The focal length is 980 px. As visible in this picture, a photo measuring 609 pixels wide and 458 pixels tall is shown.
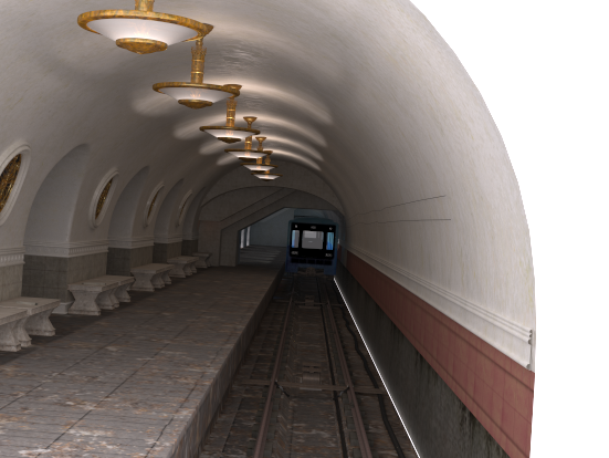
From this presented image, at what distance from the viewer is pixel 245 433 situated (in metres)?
13.1

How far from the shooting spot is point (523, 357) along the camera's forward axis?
663 cm

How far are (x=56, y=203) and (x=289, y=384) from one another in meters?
5.25

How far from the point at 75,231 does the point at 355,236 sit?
14.0 meters

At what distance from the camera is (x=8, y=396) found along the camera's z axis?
9.18m

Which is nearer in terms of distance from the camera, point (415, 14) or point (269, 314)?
point (415, 14)

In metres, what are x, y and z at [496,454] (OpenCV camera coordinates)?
(1.51, 1.77, 7.87)

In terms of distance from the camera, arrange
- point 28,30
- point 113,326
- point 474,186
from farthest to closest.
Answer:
1. point 113,326
2. point 28,30
3. point 474,186

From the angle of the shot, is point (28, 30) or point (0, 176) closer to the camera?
point (28, 30)

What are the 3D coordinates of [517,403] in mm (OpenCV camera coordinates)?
(1447, 1183, 6786)

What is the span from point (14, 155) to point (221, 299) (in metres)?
10.5

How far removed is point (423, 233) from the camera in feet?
39.7

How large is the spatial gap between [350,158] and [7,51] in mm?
10018

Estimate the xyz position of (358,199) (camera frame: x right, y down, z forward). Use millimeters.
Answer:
(1303, -710, 23813)

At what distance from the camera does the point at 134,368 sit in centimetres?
1136

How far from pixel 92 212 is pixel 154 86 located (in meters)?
7.34

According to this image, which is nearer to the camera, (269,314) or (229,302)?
(229,302)

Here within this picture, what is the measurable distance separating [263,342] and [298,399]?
6.54 m

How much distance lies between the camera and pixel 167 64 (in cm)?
1349

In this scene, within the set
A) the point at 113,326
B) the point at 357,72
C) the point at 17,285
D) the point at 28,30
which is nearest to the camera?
the point at 28,30

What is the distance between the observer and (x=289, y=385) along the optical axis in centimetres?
1665

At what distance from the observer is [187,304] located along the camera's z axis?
65.8ft

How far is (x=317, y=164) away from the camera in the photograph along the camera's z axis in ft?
95.1
